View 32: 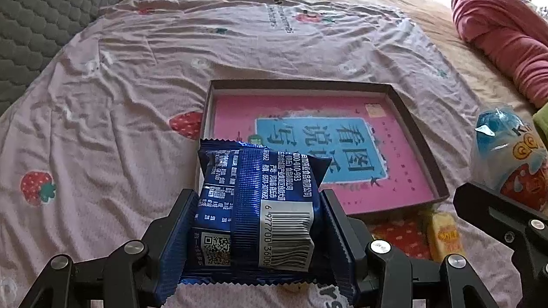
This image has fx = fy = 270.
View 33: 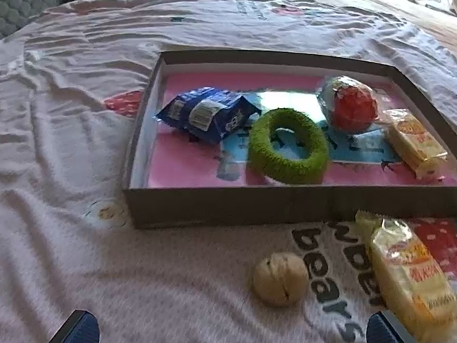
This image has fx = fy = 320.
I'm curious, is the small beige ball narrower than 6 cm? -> Yes.
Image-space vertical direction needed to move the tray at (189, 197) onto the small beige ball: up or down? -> down
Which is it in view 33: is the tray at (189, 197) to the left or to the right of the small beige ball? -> left
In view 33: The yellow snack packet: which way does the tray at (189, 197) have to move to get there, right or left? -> right
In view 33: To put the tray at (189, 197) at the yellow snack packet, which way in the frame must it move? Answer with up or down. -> down
